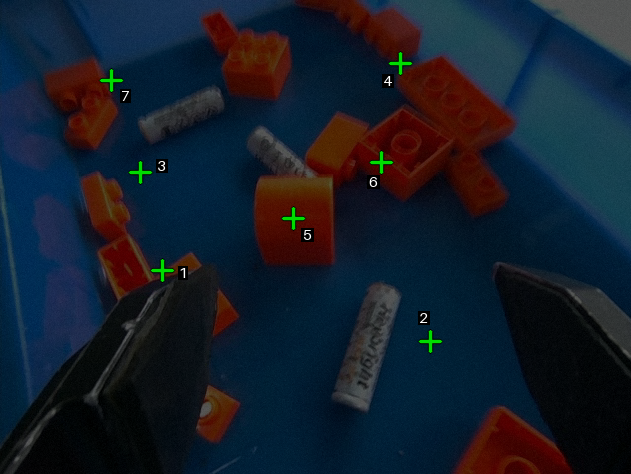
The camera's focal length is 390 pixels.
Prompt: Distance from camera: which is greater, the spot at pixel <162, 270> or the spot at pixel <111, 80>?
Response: the spot at pixel <111, 80>

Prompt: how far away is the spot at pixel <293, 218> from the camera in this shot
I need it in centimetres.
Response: roughly 15.0 cm

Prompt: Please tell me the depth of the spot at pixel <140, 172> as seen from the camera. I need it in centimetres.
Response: roughly 20.2 cm

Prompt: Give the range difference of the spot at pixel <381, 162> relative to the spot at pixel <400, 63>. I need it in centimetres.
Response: roughly -5.4 cm

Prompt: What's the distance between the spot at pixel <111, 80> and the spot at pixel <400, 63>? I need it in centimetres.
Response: roughly 17.7 cm

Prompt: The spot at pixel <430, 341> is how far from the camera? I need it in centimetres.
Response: roughly 15.3 cm

